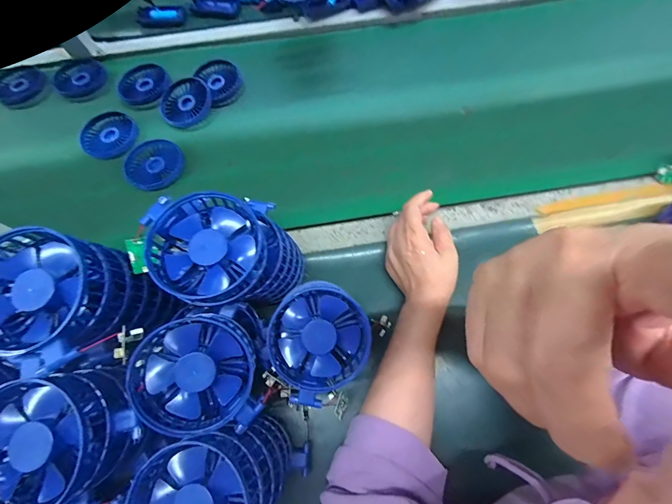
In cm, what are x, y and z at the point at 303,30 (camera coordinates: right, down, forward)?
(-6.0, -40.3, 58.6)

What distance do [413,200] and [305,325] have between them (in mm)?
207

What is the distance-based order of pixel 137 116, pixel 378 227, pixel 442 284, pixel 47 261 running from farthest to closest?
pixel 137 116
pixel 378 227
pixel 442 284
pixel 47 261

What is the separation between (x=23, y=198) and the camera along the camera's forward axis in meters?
0.508

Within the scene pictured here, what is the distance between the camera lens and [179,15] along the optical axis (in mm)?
593

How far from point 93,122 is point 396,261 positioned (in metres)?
0.524

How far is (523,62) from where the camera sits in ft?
1.874

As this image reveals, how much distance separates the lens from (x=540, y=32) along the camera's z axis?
570mm

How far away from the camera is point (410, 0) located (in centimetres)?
58.1

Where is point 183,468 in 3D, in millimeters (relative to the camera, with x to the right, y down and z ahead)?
(-110, 156, 233)

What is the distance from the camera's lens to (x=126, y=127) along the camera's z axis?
0.521 metres

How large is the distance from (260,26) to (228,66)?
0.110m

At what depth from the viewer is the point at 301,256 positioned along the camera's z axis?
385 millimetres

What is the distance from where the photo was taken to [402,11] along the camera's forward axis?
1.904ft

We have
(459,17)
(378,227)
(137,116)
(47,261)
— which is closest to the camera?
(47,261)

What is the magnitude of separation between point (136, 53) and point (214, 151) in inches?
9.67

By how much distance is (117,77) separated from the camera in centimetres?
56.0

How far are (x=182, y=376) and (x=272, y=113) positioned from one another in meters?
0.454

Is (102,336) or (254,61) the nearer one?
(102,336)

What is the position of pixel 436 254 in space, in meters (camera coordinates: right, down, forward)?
(0.115, 0.003, 0.366)

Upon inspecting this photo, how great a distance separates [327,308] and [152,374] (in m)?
0.155

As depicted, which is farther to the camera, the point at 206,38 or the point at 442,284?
the point at 206,38
